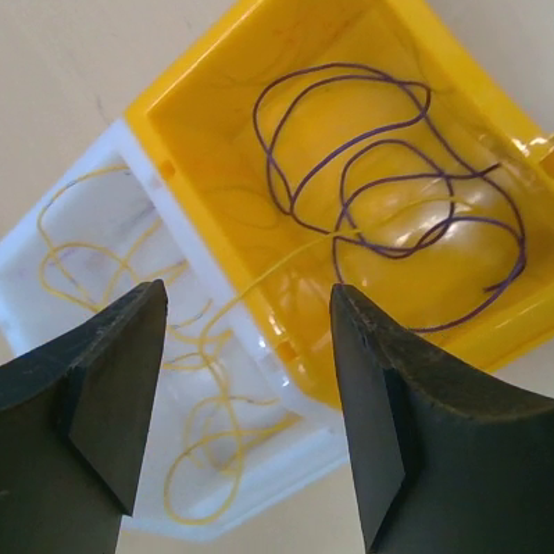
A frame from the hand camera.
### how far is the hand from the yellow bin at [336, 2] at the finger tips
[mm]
145

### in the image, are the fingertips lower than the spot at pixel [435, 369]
no

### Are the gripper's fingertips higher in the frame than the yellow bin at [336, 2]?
no

